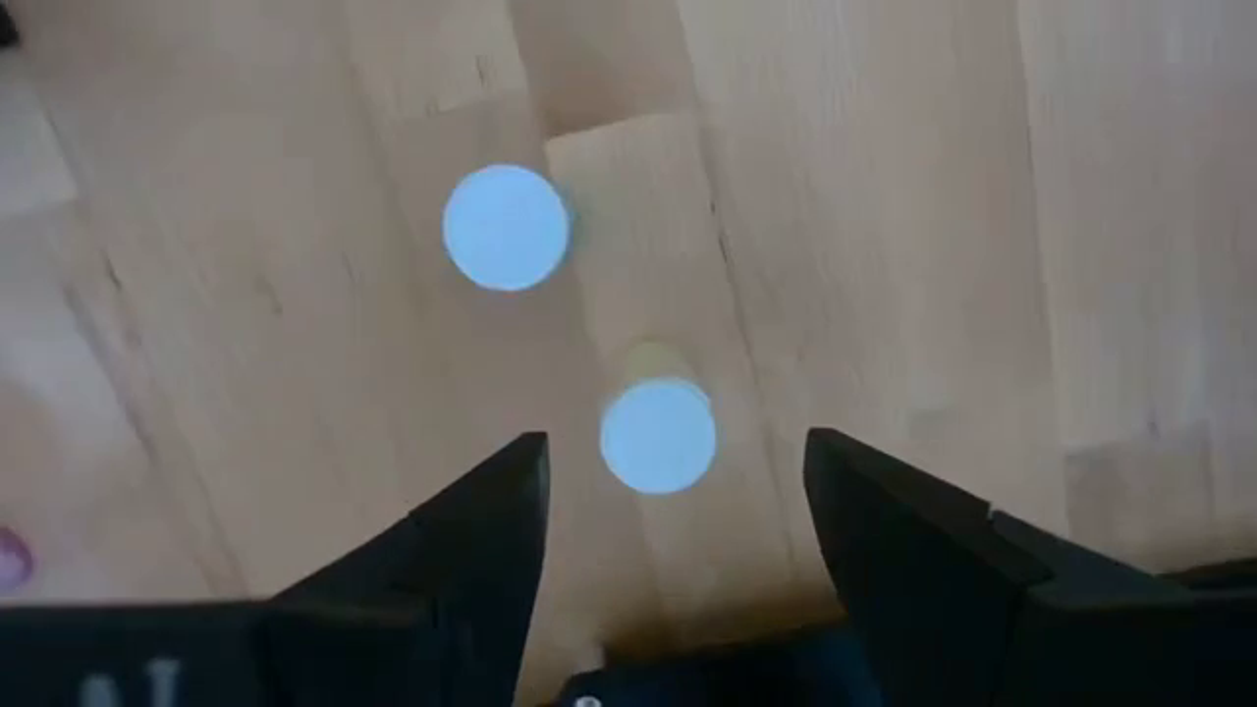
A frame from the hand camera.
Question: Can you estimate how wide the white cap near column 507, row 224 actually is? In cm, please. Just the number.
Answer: 2.6

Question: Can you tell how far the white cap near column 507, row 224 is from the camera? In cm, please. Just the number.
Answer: 13.0

